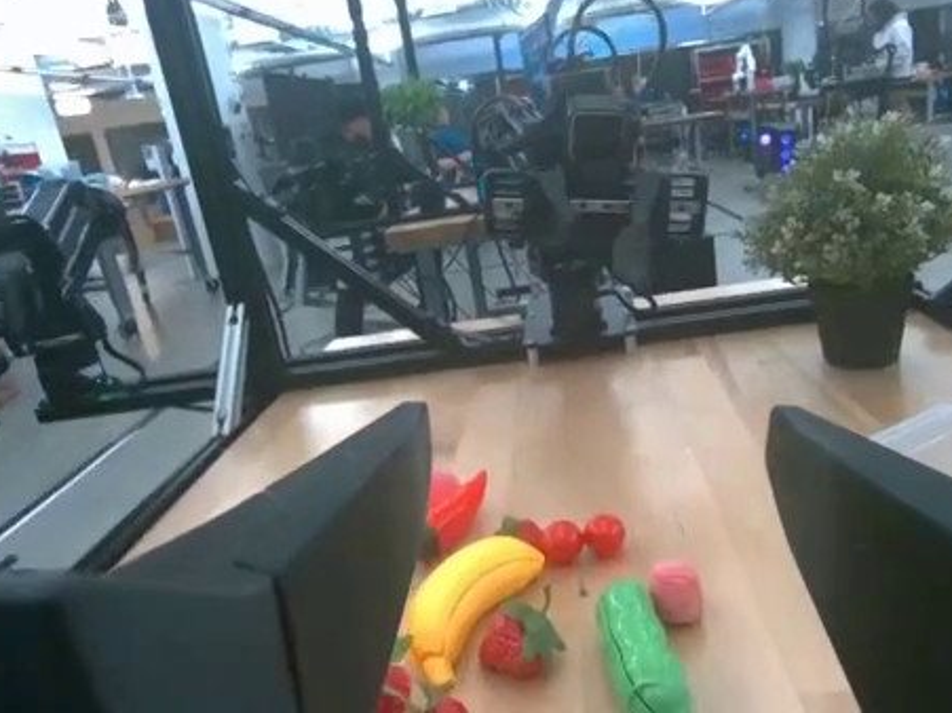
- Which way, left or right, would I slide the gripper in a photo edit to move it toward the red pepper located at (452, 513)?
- Left.
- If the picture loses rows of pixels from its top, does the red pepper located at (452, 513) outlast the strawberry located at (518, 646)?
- No.
